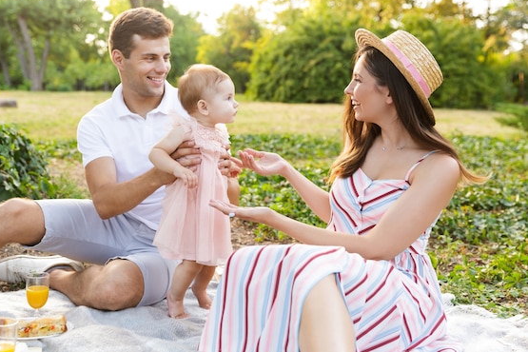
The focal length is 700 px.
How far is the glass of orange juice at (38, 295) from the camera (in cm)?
306.4
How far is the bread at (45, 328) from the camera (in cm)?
305.8
